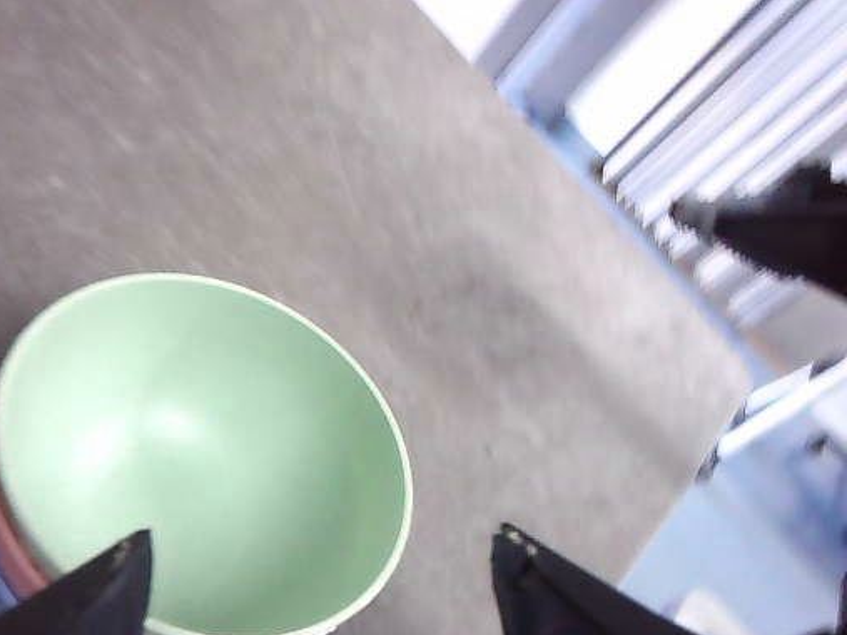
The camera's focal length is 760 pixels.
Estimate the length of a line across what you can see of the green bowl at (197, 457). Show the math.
Physical span ≈ 14.7 cm
Edge pixels: (24, 332), (376, 592)
Span in pixels = √((376 − 24)² + (592 − 332)²) = 438 px
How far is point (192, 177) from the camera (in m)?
0.540
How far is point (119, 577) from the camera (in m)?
0.112
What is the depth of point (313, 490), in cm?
33.6
